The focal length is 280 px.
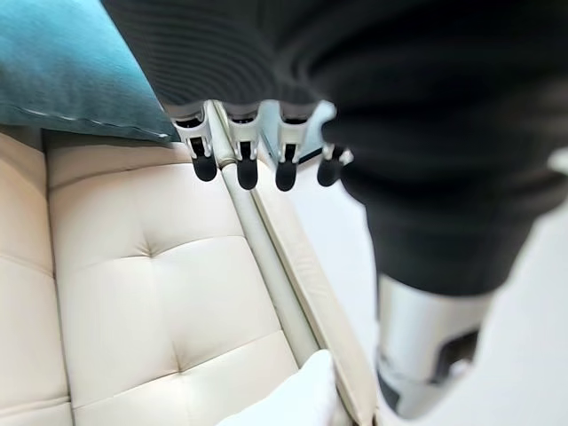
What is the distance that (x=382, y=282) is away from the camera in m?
0.067

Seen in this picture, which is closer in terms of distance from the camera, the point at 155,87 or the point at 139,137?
the point at 155,87

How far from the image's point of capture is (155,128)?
540 mm

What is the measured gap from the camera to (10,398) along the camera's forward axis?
1.041 feet

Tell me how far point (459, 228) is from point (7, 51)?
0.523m

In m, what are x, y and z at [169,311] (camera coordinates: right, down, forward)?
(-0.205, 0.139, 0.470)

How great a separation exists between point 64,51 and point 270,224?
1.374 feet

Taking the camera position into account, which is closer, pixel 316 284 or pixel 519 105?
pixel 519 105

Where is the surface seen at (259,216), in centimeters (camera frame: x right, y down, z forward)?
(-6.6, -2.6, 60.0)

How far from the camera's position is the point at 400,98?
0.157ft

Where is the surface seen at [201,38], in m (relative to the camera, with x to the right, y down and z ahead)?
(-0.019, -0.041, 0.061)

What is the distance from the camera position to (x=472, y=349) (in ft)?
0.213

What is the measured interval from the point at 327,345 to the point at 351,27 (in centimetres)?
55.5

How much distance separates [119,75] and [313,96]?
0.493m

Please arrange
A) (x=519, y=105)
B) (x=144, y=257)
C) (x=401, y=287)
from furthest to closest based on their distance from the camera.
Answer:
(x=144, y=257), (x=401, y=287), (x=519, y=105)

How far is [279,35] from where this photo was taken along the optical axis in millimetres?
54

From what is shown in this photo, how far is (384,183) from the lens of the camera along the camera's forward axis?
0.183 feet

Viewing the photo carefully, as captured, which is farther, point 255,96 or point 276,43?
point 255,96

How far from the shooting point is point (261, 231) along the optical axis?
0.585m

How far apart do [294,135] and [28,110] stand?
0.467 metres

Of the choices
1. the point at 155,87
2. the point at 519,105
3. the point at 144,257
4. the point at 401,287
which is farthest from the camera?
the point at 144,257

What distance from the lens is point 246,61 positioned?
0.066m
